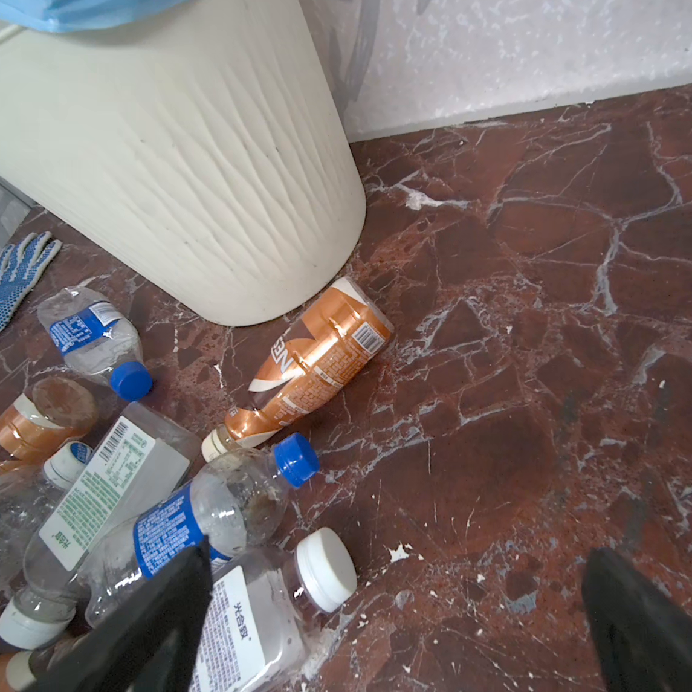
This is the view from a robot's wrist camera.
Question: I need the blue label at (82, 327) at the blue-capped bottle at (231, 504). Do I move it left or right in the picture?
Answer: right

Question: For the blue label to reach the blue-capped bottle, which depth direction relative to the camera is needed: farther or closer?
Answer: closer

Question: Vertically in the frame, which direction is the blue-capped bottle from the blue label: down or up?
Answer: down

